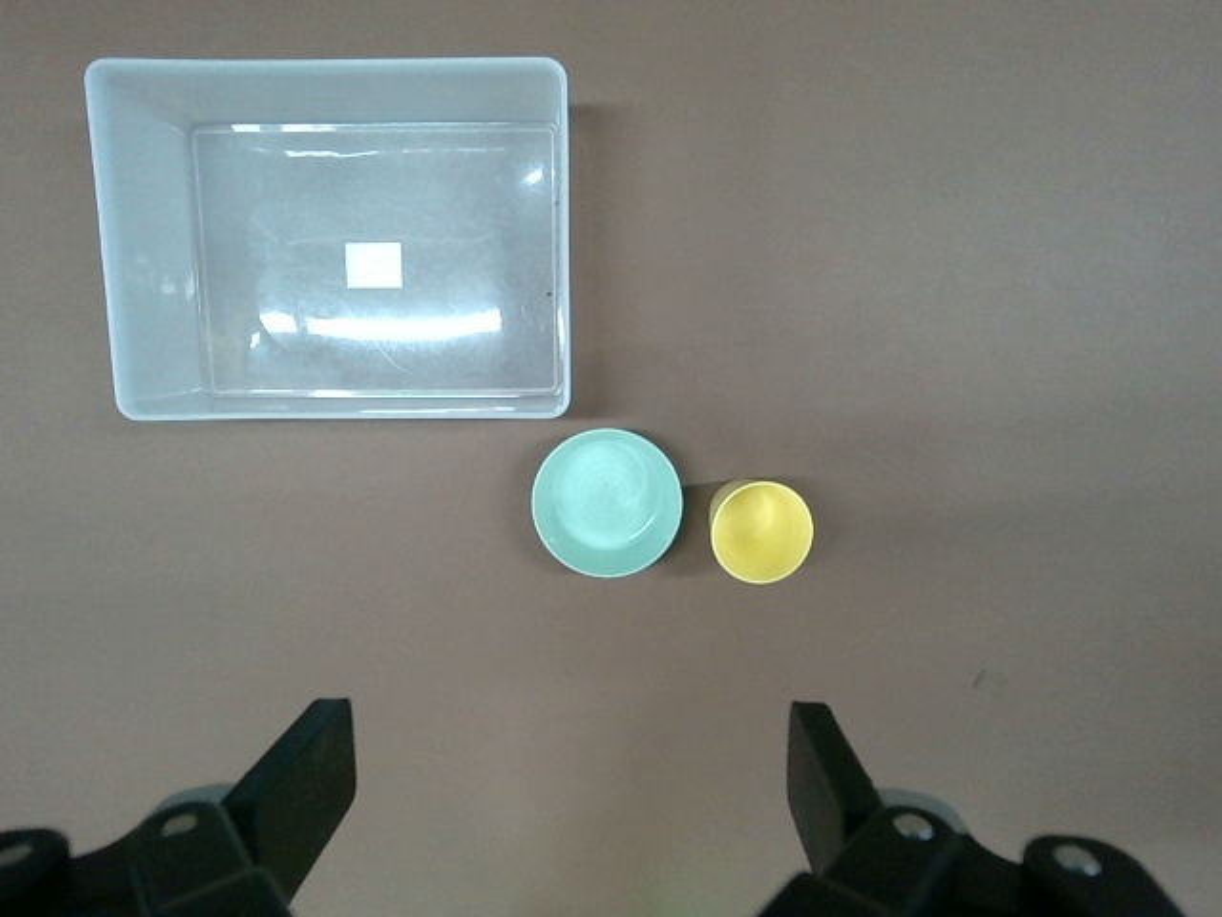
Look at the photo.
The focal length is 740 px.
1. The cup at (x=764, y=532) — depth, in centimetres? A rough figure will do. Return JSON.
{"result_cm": 60}
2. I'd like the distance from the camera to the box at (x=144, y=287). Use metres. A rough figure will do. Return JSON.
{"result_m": 0.54}
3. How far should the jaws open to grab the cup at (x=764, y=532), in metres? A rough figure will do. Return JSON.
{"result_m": 0.08}
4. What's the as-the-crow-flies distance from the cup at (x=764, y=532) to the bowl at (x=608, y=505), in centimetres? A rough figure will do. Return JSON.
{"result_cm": 13}
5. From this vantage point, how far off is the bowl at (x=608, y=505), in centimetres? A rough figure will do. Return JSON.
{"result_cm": 63}
